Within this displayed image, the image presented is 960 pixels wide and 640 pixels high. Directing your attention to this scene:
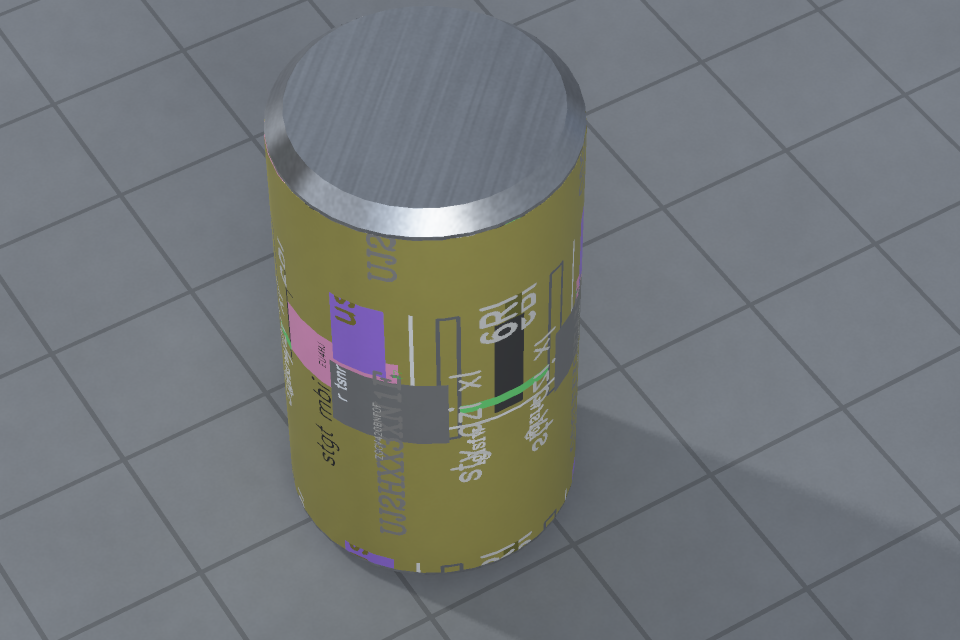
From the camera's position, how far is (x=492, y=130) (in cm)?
58.4

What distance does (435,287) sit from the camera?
582mm

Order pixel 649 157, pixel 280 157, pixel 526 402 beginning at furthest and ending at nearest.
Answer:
1. pixel 649 157
2. pixel 526 402
3. pixel 280 157

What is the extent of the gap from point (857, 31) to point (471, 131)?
0.22 m

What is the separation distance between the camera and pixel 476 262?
0.58 meters

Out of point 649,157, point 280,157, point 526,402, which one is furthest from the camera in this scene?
point 649,157

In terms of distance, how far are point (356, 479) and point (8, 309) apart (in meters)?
0.12

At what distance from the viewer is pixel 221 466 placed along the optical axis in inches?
26.87

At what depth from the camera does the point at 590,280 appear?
72.0cm

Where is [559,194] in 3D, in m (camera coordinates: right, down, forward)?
(0.016, -0.025, 0.582)

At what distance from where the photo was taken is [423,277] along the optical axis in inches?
22.82

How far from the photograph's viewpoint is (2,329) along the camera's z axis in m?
0.71

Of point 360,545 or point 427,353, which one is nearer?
point 427,353

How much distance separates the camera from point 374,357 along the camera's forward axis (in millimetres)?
601

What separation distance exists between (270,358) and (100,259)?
55mm

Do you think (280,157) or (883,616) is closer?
(280,157)

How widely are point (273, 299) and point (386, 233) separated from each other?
0.491 feet

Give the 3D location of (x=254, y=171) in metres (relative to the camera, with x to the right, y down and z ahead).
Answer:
(-0.058, -0.038, 0.745)

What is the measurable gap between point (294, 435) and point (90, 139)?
13.7 cm

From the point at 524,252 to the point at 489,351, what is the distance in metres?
0.03

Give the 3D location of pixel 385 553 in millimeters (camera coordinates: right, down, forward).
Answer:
(-21, 53, 654)

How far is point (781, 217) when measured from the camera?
28.90 inches
